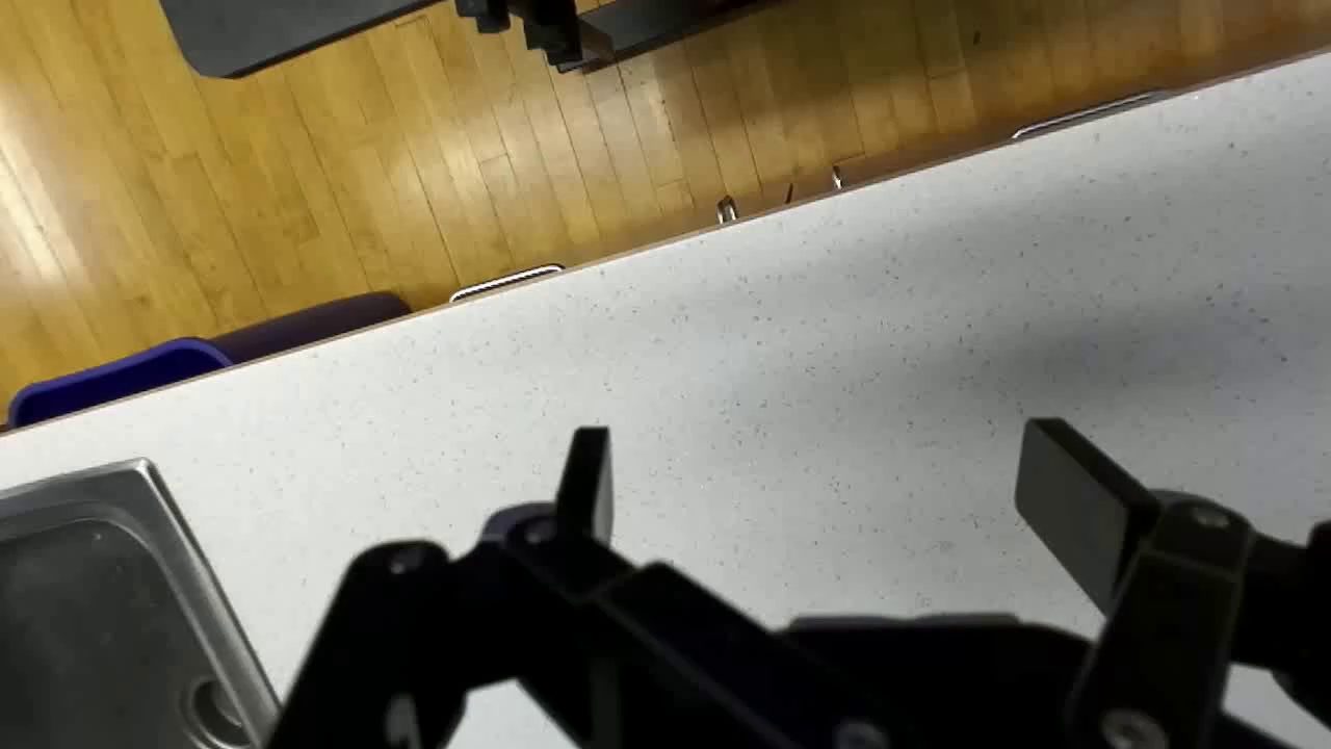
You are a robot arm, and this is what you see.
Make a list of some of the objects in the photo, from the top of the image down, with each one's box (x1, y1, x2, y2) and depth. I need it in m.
1. blue plastic bin: [7, 338, 232, 428], 0.968 m
2. stainless steel sink: [0, 460, 277, 749], 0.793 m

